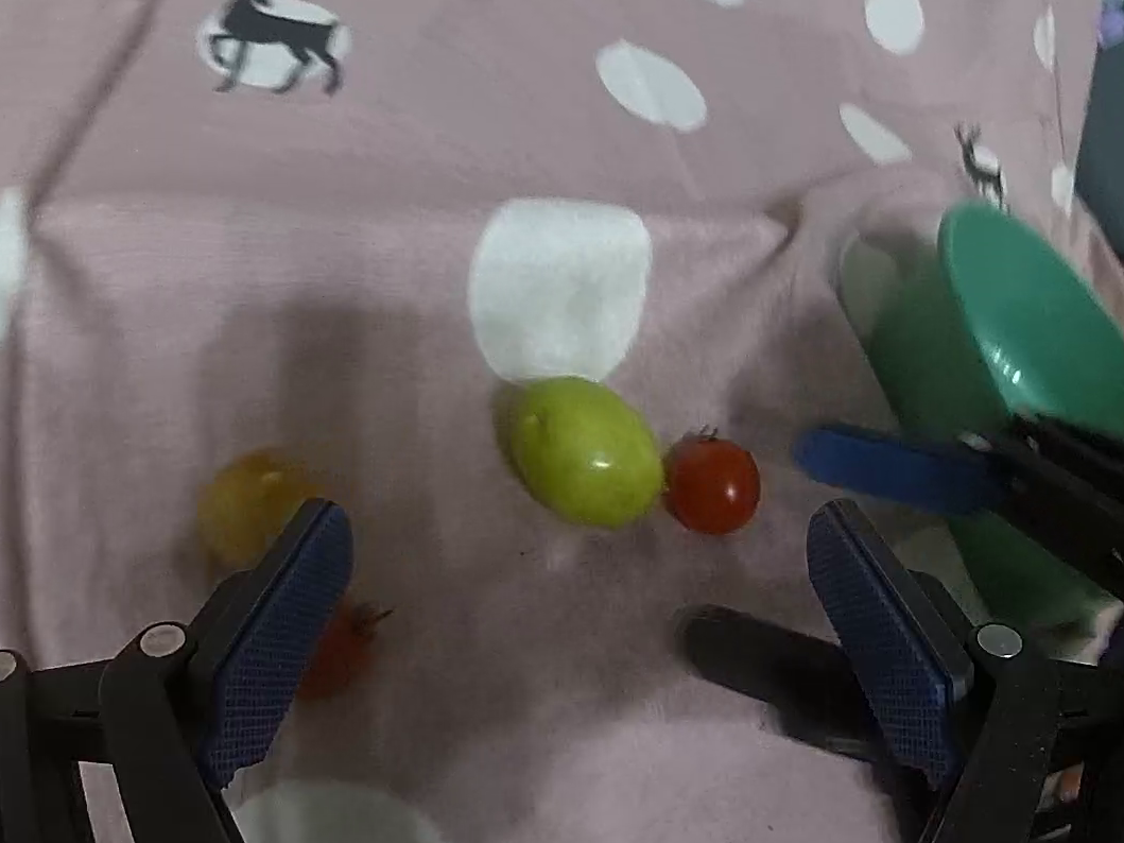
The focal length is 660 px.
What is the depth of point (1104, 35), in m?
0.614
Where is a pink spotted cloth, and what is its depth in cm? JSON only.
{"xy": [655, 19], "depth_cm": 38.5}
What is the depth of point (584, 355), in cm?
21.6
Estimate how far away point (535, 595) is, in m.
0.166
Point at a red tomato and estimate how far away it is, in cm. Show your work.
Pixel: (708, 475)
Opposite edges: (709, 533), (716, 436)
Span in the image = sqrt((716 - 709)**2 + (533 - 436)**2) = 97 px
True span ~ 3.0 cm
Distance = focal length * true span / span in the image = 660 * 3.0 / 97 = 20.4 cm
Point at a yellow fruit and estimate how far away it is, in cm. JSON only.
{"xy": [248, 503], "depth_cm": 13.0}
